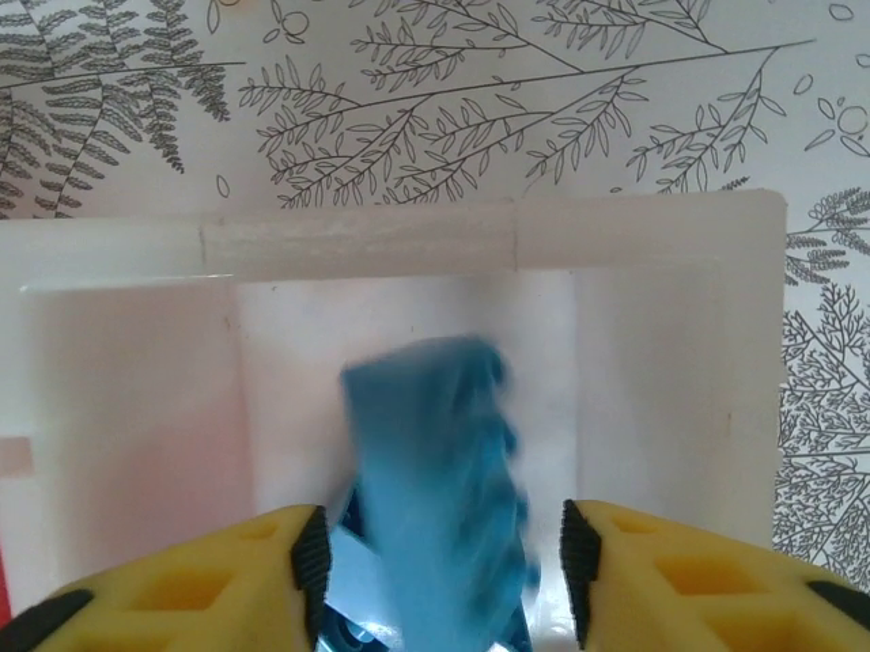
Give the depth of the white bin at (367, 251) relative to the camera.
Its depth is about 7.5 centimetres.
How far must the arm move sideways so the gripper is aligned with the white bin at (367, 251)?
About 1.1 centimetres to the left.
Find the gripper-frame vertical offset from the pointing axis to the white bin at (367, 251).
Around 4.9 centimetres up, I think.
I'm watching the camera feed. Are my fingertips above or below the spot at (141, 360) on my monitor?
In the image, the fingertips are below the spot at (141, 360).
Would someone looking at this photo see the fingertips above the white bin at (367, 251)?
No.
